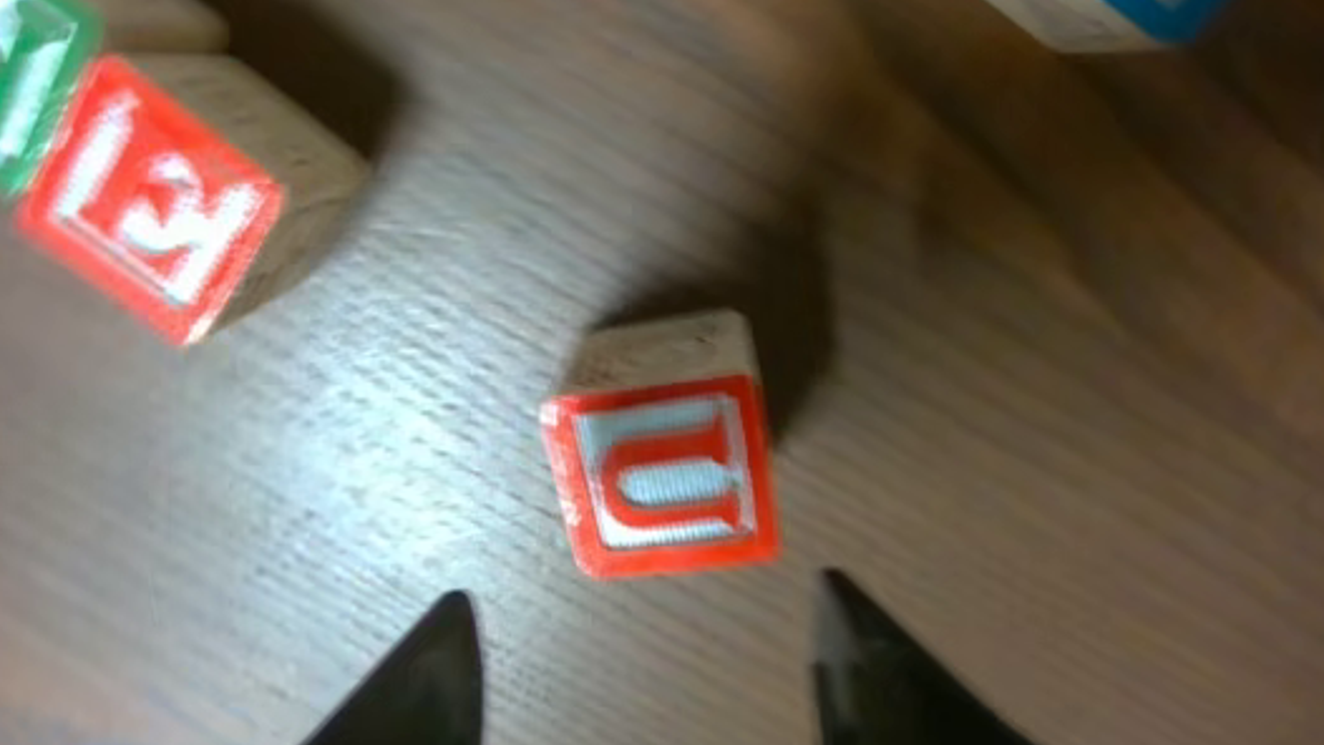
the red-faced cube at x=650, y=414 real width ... 30mm
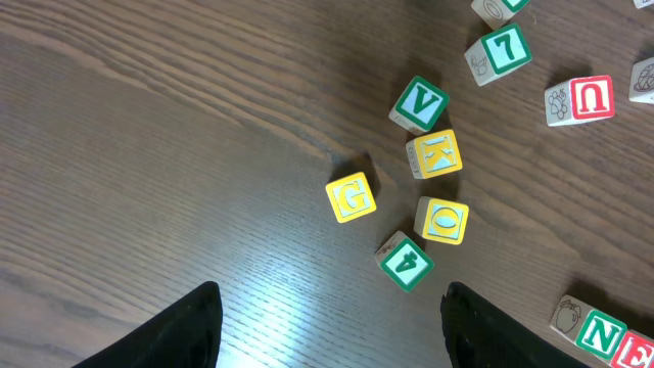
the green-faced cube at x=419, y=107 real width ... 30mm
